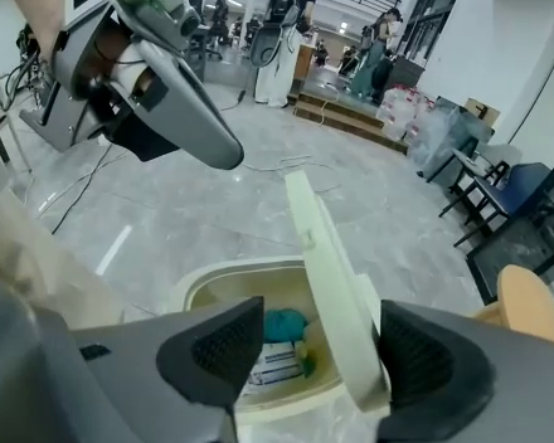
From where the camera stands, is the point at x=433, y=76 or the point at x=199, y=210 closer?
(1) the point at x=433, y=76
(2) the point at x=199, y=210
2
Tell me the distance between the camera and the point at x=486, y=175.
(1) 58 cm
(2) 39 cm
(3) 85 cm
(4) 125 cm
3
Please report the distance between the lens and the point at x=384, y=277.
(1) 40 cm
(2) 75 cm
2
